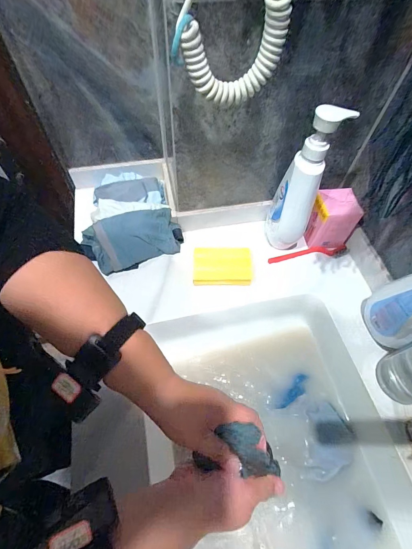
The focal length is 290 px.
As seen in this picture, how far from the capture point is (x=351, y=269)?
0.56 meters

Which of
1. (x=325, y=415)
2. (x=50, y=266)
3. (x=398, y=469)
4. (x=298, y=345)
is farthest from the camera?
(x=298, y=345)

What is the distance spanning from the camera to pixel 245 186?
0.54m

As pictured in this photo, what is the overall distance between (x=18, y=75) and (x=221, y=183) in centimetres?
36.1

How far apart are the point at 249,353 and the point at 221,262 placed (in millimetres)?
177

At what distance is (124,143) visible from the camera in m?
0.60

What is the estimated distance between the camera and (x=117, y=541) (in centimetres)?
23.3

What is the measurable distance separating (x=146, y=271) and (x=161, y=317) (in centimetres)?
9.8

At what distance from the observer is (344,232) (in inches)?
21.65

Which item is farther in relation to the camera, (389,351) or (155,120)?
(155,120)

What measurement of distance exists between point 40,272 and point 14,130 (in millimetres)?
383

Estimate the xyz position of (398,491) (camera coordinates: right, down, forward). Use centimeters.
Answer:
(27.3, 30.7, 39.8)

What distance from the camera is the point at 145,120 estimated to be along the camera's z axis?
56.6 cm

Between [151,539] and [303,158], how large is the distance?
1.599 ft

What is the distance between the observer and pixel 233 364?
1.716 ft

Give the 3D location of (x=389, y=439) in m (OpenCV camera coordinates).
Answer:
(0.269, 0.242, 0.414)

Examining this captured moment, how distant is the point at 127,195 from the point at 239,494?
1.708 ft

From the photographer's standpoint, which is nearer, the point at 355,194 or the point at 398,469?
the point at 398,469

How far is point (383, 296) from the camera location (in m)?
0.45

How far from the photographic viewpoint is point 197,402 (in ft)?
0.99

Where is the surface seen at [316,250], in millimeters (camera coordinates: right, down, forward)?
(223, -48, 573)

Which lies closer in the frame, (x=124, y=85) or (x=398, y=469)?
(x=398, y=469)

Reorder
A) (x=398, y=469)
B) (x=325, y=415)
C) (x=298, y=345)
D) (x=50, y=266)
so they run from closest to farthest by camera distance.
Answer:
(x=50, y=266) → (x=398, y=469) → (x=325, y=415) → (x=298, y=345)
